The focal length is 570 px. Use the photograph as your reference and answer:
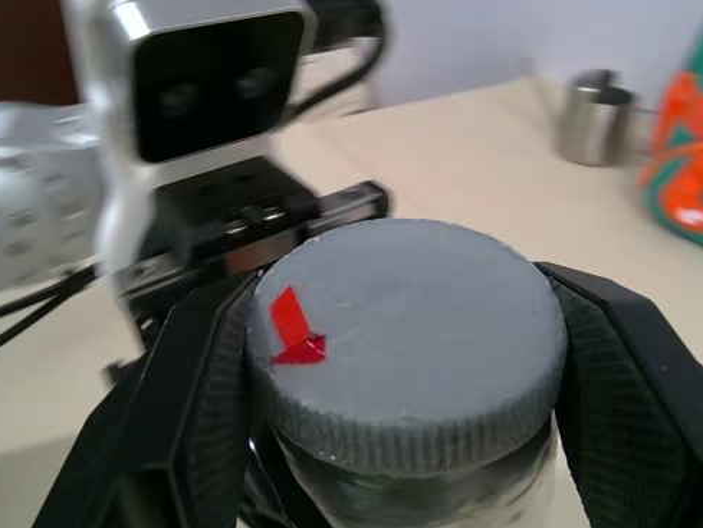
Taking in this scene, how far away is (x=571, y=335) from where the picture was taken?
0.085 m

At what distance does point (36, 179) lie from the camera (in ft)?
0.598

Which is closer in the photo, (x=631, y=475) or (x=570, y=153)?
(x=631, y=475)

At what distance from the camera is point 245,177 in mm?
150

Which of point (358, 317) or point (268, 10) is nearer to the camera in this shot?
point (358, 317)

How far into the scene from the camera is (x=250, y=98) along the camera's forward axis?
136 mm

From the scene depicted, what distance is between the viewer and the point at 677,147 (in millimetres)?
487

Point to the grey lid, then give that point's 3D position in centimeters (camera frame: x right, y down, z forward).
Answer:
(403, 315), at (0.8, 0.7, 8.4)

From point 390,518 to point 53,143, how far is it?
0.169 metres

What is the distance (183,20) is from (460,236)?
0.222 ft

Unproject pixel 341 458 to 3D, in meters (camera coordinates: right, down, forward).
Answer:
(-0.001, 0.025, 0.073)

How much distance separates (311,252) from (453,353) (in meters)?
0.032

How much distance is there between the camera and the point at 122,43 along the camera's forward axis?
10.8 cm

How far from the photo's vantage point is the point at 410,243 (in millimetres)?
98

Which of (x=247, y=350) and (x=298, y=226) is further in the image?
(x=298, y=226)

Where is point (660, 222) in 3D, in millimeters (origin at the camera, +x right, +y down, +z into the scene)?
(284, -39, 519)

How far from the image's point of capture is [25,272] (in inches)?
7.74

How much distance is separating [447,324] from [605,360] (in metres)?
0.021
